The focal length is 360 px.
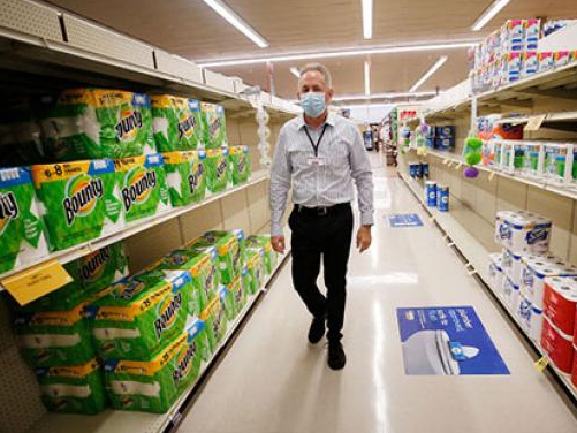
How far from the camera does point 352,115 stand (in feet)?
83.7

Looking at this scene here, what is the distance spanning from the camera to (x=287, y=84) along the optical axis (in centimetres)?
1486

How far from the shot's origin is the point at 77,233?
1.45 metres

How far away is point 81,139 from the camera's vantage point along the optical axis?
1599mm

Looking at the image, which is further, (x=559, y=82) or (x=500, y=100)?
(x=500, y=100)

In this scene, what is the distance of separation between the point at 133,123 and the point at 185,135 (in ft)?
1.49

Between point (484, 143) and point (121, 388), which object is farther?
point (484, 143)

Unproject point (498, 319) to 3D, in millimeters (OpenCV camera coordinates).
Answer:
(1598, 784, 2522)

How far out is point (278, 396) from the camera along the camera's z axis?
2.04m

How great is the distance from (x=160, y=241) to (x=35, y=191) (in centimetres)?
139

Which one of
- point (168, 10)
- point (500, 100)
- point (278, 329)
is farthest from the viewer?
point (168, 10)

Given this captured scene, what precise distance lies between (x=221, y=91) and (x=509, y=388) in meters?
2.60

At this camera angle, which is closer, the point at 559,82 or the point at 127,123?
the point at 127,123

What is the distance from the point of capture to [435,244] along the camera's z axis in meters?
4.40

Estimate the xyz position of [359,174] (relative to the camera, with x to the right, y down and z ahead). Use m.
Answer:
(0.44, -0.25, 2.18)

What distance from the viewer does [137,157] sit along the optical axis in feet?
5.78

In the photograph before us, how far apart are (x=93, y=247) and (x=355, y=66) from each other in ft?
39.2

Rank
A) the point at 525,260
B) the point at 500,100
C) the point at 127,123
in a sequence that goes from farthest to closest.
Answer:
the point at 500,100
the point at 525,260
the point at 127,123

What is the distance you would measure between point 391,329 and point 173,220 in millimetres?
1834

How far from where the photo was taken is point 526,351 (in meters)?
2.12

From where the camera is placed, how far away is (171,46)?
31.4 feet

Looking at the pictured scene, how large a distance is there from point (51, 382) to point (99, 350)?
314 mm

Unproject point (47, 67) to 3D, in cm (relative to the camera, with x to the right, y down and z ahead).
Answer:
(-96, -60, 167)
